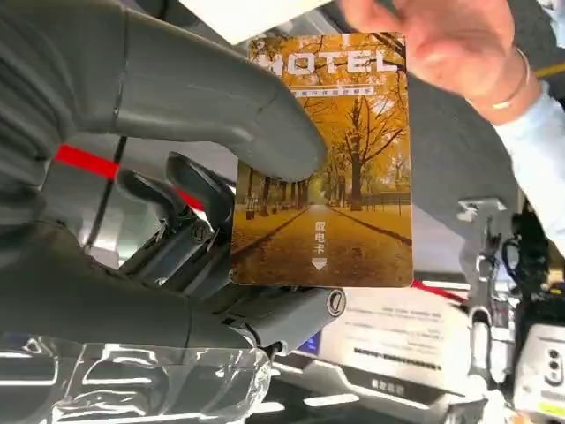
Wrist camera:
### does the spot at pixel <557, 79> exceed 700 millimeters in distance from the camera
Yes

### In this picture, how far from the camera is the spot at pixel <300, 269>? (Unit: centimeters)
11.9 centimeters

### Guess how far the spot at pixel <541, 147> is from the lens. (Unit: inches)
19.6 inches

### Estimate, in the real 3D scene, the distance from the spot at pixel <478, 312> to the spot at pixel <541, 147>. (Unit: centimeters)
150.5 centimeters

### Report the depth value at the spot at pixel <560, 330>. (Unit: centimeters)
145.8 centimeters

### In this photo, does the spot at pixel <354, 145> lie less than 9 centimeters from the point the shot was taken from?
No

